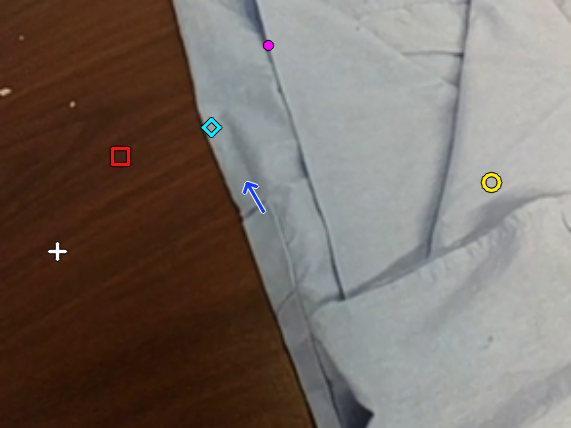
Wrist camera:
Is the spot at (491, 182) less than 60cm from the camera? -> Yes
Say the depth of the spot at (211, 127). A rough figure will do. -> 27cm
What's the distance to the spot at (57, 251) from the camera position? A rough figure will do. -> 25cm
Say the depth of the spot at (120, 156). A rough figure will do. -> 27cm
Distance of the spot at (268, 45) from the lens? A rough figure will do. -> 28cm
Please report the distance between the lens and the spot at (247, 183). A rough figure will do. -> 25cm
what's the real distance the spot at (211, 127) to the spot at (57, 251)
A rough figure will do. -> 10cm
